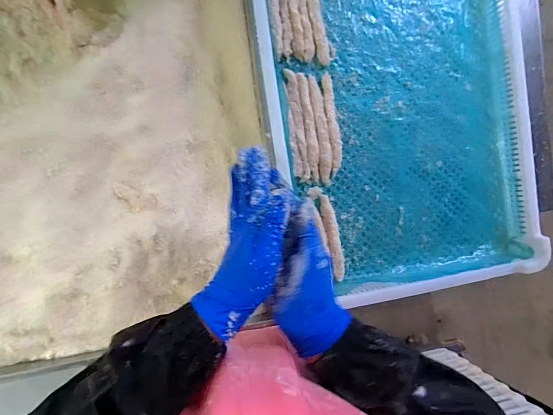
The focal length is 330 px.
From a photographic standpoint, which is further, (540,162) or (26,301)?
(540,162)

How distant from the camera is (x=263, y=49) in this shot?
440 millimetres

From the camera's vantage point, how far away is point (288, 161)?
0.449m

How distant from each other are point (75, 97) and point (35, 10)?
0.130 metres

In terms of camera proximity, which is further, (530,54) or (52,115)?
(530,54)

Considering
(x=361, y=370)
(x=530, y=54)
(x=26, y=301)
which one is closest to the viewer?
(x=361, y=370)

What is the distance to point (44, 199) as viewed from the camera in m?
0.452

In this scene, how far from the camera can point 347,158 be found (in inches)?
19.27

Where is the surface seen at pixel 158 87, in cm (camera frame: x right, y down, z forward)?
(-18.0, -18.3, 50.3)

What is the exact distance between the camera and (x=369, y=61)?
49.5 centimetres

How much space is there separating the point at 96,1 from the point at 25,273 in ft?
1.312

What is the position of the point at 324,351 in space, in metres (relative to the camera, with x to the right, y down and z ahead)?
(0.046, 0.138, 0.313)

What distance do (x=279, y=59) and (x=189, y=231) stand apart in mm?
281

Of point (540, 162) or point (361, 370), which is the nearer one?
point (361, 370)

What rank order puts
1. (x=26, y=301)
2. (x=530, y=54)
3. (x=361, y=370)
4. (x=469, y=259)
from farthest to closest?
(x=530, y=54) > (x=469, y=259) > (x=26, y=301) > (x=361, y=370)

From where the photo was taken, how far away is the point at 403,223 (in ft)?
1.662

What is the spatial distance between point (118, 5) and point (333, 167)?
40.6 centimetres

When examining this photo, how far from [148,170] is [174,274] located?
15.9 cm

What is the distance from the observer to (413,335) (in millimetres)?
1504

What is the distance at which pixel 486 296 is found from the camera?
181.3 cm

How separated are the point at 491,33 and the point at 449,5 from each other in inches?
3.12

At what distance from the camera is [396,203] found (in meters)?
0.504

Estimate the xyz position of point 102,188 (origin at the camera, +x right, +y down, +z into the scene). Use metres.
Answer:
(-0.252, -0.027, 0.480)
